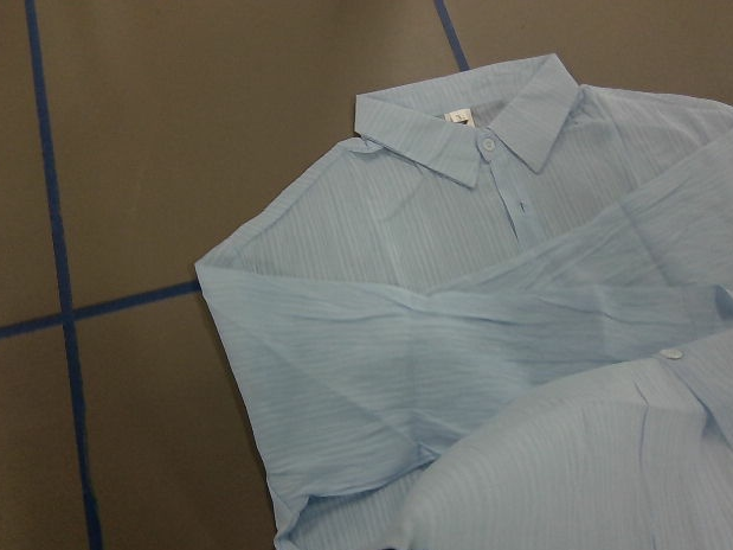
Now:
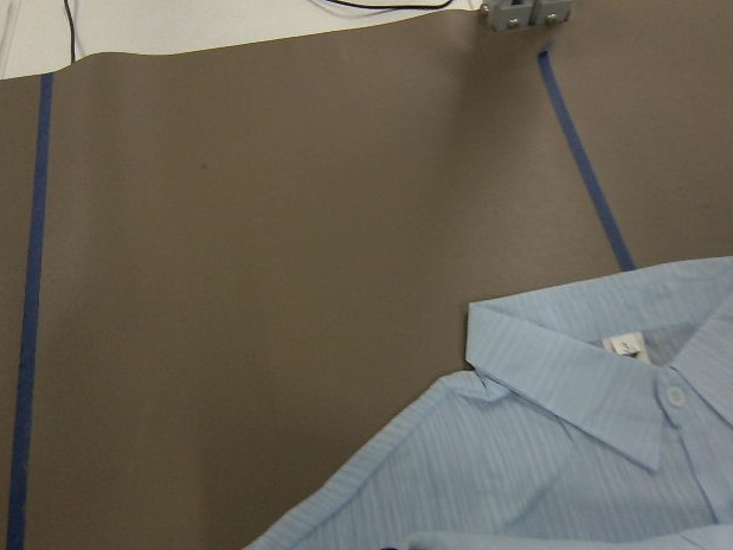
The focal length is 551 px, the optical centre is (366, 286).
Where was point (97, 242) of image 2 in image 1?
[83, 66]
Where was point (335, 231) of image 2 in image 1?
[259, 51]
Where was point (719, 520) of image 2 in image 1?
[509, 212]
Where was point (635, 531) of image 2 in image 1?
[459, 220]
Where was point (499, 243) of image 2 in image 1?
[376, 55]
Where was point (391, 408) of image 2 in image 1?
[305, 163]
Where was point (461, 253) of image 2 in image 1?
[349, 62]
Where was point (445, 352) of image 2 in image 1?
[340, 127]
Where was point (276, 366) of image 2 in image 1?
[225, 141]
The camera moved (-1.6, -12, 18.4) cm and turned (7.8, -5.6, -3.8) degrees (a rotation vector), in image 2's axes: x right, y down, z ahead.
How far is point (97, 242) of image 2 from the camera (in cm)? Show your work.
In image 1: (83, 66)
Lens distortion: small
Without the rotation = (83, 66) rotated by (-7.8, 5.6, 3.8) degrees = (170, 141)
Shift in y = 141 − 242 = -101 px
Pixels from centre = 141 − 286 = -145 px
Depth = (focal length × move down − pixels from centre × move ahead) ÷ shift = (551 × (-12) − (-145) × 18.4) ÷ (-101) = (-6612 − (-2668)) ÷ (-101) = -3944 ÷ (-101) = 39.0 cm
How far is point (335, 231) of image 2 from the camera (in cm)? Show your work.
In image 1: (259, 51)
Lens distortion: small
Without the rotation = (259, 51) rotated by (-7.8, 5.6, 3.8) degrees = (330, 133)
Shift in y = 133 − 231 = -98 px
Pixels from centre = 133 − 286 = -153 px
Depth = (focal length × move down − pixels from centre × move ahead) ÷ shift = (551 × (-12) − (-153) × 18.4) ÷ (-98) = (-6612 − (-2815.2)) ÷ (-98) = -3796.8 ÷ (-98) = 38.7 cm
